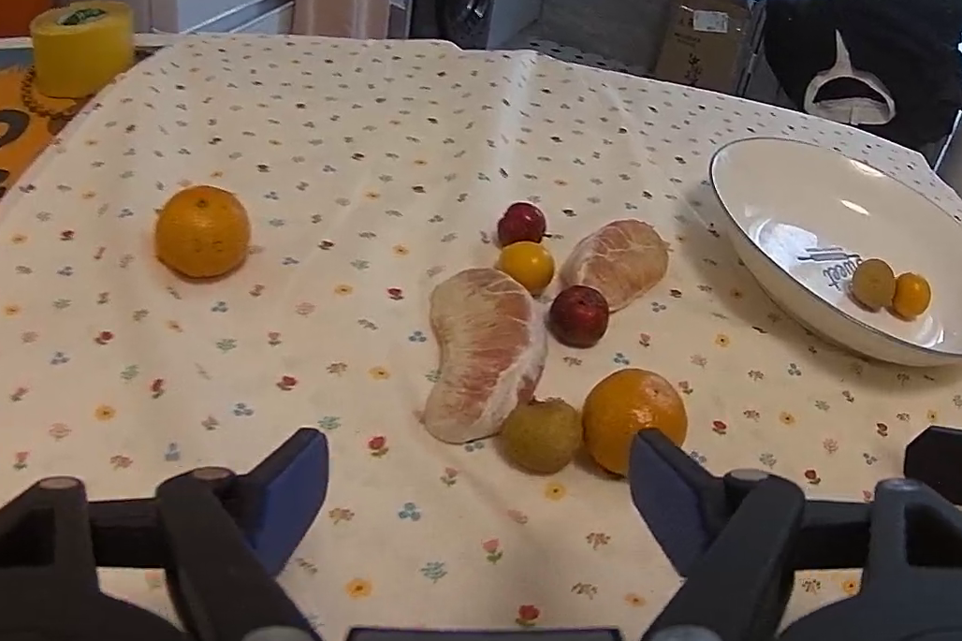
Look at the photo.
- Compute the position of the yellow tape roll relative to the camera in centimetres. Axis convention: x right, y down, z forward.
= -28.0, -16.0, 40.9
